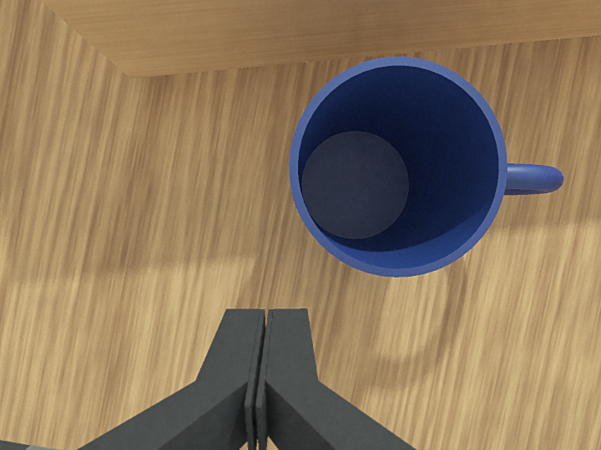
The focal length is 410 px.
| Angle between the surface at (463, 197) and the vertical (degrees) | 2 |
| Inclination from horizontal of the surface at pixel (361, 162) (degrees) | 0 |
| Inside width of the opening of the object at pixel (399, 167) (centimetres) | 6.9 |
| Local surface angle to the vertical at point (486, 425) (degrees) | 90 |
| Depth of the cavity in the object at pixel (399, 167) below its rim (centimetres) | 8.9 |
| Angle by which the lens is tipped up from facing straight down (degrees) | 3 |
